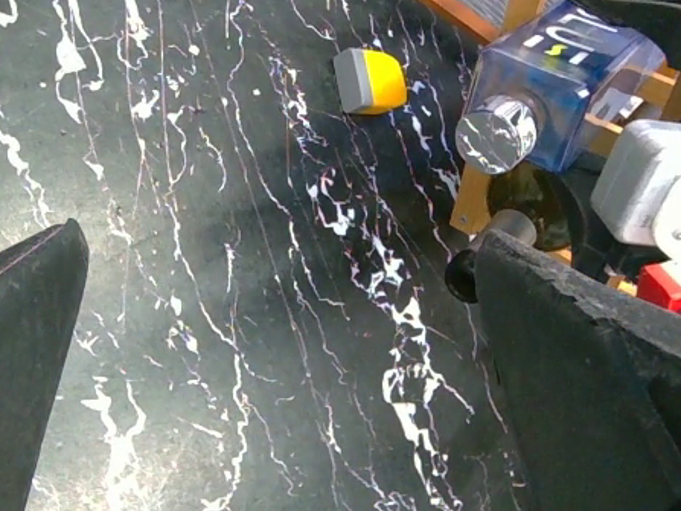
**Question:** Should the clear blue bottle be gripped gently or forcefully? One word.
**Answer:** Gently

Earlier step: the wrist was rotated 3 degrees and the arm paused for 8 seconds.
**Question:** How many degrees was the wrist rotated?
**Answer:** The wrist was rotated 3 degrees.

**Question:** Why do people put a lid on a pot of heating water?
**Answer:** A lid traps heat so the water boils sooner.

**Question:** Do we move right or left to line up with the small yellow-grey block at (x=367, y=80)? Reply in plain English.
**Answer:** For the small yellow-grey block at (x=367, y=80), it's right.

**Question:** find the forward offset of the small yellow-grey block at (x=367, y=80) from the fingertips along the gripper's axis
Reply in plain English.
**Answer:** About 0.253 meters.

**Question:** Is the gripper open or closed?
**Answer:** The gripper is open.

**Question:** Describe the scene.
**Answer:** Two dark gripper fingers reach over a black surface with white marble-like veins. A small block lies near the top, and a clear blue bottle with a silvery cap is at the upper right. Around the bottle are wooden pieces and other items, including something red at the edge.

